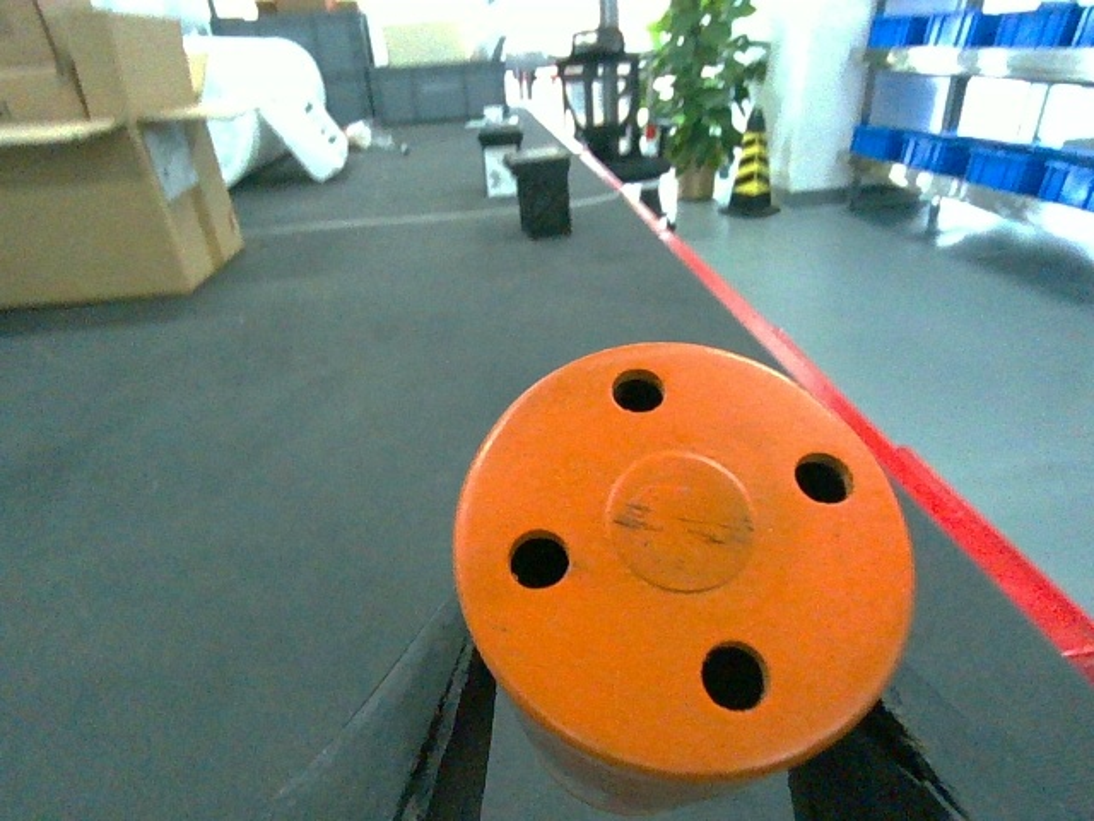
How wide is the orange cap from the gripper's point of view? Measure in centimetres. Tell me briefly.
Around 4.3 cm, I'd say.
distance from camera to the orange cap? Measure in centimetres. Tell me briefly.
Roughly 6.4 cm from the viewpoint.
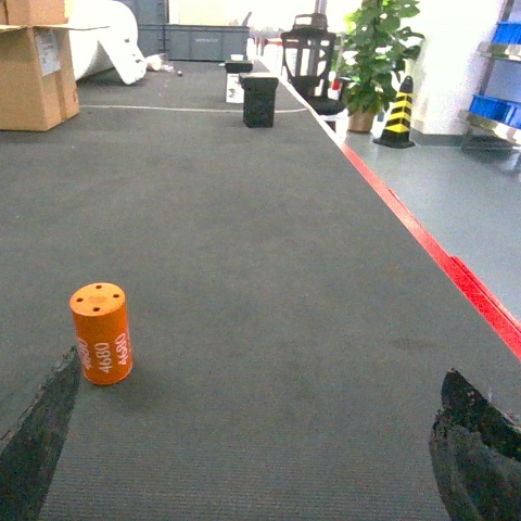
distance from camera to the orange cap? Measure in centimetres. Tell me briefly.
Roughly 35.1 cm from the viewpoint.
